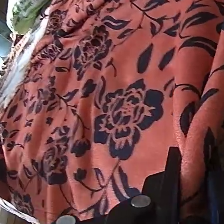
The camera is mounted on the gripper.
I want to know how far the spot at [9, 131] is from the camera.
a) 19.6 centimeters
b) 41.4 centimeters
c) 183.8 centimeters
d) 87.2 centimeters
b)
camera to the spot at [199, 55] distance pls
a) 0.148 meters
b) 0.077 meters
a)
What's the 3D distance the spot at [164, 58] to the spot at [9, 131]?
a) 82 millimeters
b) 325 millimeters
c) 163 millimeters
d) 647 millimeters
b)
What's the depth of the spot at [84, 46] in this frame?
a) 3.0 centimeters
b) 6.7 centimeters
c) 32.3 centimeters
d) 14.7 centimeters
c)
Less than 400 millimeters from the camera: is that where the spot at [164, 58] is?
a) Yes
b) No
a)
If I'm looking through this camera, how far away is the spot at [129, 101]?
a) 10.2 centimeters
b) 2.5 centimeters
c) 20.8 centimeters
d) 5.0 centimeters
c)
